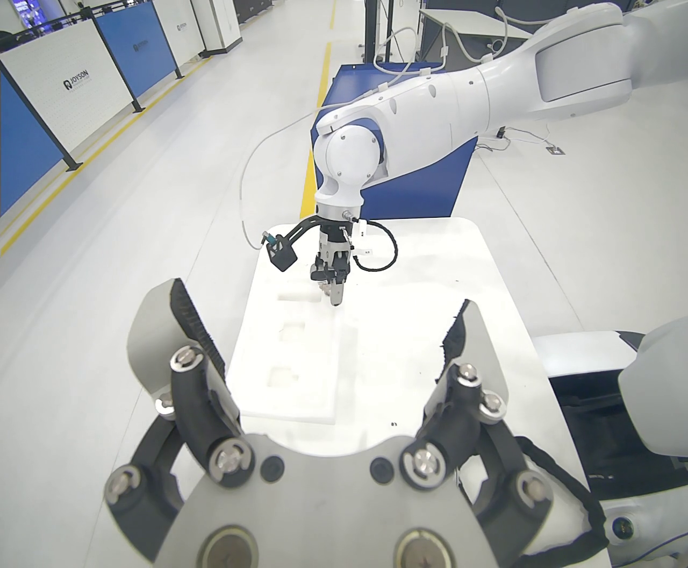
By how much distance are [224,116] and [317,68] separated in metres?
1.728

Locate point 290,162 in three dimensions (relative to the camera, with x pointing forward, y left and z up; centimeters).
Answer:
(217.3, 32.6, 108.7)

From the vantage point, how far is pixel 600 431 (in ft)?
2.086

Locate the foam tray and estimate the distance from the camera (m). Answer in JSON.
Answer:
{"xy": [301, 349], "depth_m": 0.492}

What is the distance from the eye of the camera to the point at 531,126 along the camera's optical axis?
92.13 inches

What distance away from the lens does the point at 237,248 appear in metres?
1.611

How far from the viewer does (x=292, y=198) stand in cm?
188.0

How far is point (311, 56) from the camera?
396.7 cm

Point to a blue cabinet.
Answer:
[398, 183]

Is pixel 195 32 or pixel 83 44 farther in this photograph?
pixel 195 32

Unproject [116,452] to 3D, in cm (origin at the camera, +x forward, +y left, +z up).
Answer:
(98.3, 86.8, -66.7)

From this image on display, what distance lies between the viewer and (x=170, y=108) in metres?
3.289

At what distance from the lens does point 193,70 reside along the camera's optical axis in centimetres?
429.9

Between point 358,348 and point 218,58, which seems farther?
point 218,58

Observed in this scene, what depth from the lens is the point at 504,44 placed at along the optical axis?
1571 mm

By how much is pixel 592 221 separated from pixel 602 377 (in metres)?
1.430

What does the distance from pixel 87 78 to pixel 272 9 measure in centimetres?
590.5

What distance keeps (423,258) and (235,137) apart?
104.52 inches

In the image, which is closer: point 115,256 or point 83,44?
point 115,256
